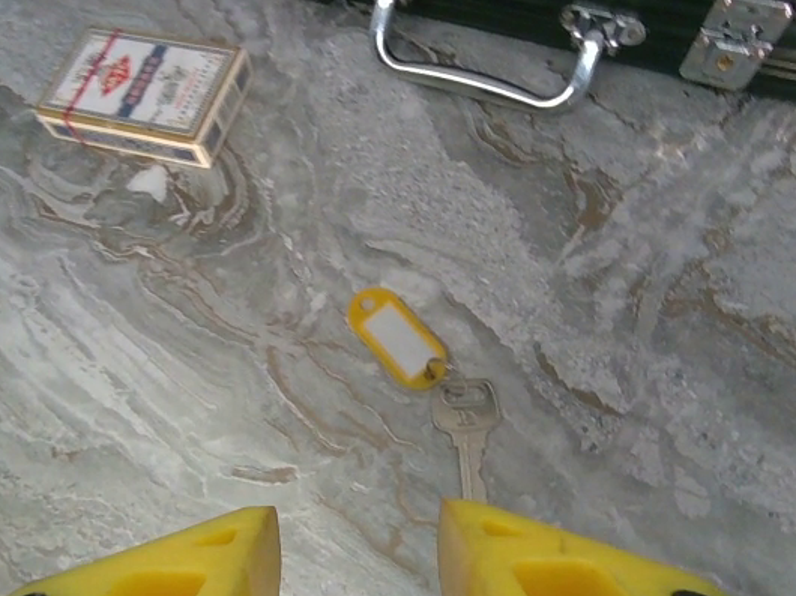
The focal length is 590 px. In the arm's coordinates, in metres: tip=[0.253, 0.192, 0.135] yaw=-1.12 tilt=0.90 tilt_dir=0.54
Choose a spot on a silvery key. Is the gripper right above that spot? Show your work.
Silvery key: at (467, 427)
Going straight down, the gripper lands at: (401, 566)
Gap right in the picture ≈ 0.027 m
Gap up in the picture ≈ 0.046 m
Picture right, in the arm's axes = (cos(yaw), sin(yaw)) = (cos(-1.12), sin(-1.12)) = (0.436, -0.900)
Picture up, in the arm's axes = (-sin(yaw), cos(yaw)) = (0.900, 0.436)
Move = gap right × picture right + gap up × picture up = 0.027 × (0.436, -0.900) + 0.046 × (0.900, 0.436) = (0.053, -0.004) m
Goal = tip + move = (0.253, 0.192) + (0.053, -0.004) = (0.306, 0.188) m
Distance to move = √(0.053² + (-0.004)²) = 0.053 m
Lined up (within 0.02 m)? 0.053 ≥ 0.02, so no
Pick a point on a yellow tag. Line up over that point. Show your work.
Yellow tag: at (397, 337)
Going straight down, the gripper lands at: (401, 566)
Gap right in the picture ≈ 0.003 m
Gap up in the picture ≈ 0.082 m
Picture right, in the arm's axes = (cos(yaw), sin(yaw)) = (cos(-1.12), sin(-1.12)) = (0.436, -0.900)
Picture up, in the arm's axes = (-sin(yaw), cos(yaw)) = (0.900, 0.436)
Move = gap right × picture right + gap up × picture up = 0.003 × (0.436, -0.900) + 0.082 × (0.900, 0.436) = (0.075, 0.033) m
Goal = tip + move = (0.253, 0.192) + (0.075, 0.033) = (0.328, 0.225) m
Distance to move = √(0.075² + 0.033²) = 0.082 m
Lined up before moving (within 0.02 m)? 0.082 ≥ 0.02, so no
